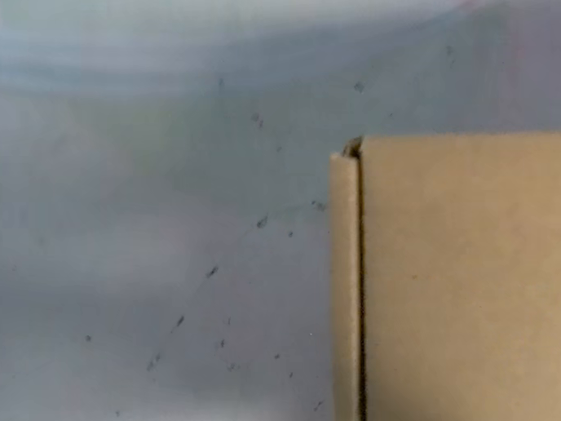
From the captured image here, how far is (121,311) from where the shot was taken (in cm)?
18.4

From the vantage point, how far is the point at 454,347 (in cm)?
10.9

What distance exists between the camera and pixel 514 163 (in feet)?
0.36

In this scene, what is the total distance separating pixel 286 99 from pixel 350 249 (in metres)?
0.10

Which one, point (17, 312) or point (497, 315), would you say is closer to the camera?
point (497, 315)

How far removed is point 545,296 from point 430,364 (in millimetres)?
28

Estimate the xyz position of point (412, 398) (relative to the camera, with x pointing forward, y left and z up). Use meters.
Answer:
(0.110, -0.028, -0.037)

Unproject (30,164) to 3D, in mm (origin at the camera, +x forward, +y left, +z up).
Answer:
(189, 69, 11)

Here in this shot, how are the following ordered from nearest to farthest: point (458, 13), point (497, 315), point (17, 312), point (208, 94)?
point (497, 315)
point (17, 312)
point (208, 94)
point (458, 13)

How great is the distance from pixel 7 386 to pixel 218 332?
0.06 metres

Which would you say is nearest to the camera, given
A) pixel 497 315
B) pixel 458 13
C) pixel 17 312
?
pixel 497 315

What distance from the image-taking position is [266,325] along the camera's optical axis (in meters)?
0.19

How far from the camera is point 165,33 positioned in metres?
0.21

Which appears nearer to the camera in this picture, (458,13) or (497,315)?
(497,315)

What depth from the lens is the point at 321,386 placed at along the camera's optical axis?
0.19 meters

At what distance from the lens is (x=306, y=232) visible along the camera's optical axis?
7.96 inches

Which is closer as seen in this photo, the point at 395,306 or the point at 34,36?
the point at 395,306

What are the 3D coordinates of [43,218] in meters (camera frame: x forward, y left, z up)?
(0.186, 0.065, -0.003)

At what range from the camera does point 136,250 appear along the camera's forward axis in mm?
189

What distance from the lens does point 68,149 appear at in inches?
7.58

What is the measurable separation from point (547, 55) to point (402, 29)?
0.259ft

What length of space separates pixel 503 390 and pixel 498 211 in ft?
0.12

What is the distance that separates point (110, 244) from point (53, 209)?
0.02 metres
